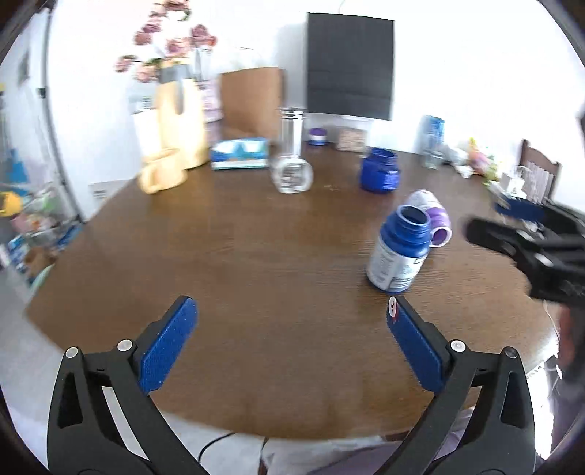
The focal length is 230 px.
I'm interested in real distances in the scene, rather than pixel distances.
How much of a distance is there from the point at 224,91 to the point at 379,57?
0.482 meters

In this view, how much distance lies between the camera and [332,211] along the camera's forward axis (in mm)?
391

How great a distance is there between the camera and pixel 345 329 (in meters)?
0.220

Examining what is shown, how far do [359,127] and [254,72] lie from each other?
1.197ft

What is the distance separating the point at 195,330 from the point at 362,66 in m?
0.681

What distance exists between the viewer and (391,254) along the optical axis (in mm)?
222

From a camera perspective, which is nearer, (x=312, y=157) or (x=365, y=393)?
(x=365, y=393)

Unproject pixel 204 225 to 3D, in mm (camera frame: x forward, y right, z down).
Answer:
(352, -144, -15)

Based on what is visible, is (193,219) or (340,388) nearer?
(340,388)

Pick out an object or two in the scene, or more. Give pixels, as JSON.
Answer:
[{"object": "clear glass", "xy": [291, 177]}]

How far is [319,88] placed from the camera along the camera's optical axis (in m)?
0.524

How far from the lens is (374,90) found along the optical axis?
0.499 metres

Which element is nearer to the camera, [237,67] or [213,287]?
[213,287]

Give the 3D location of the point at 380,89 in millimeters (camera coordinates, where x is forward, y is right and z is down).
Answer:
(492, 246, -402)

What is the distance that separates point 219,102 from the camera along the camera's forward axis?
615 millimetres

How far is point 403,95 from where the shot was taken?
1.941 ft

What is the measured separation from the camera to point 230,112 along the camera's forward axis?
63.9 centimetres

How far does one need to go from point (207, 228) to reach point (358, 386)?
0.306m
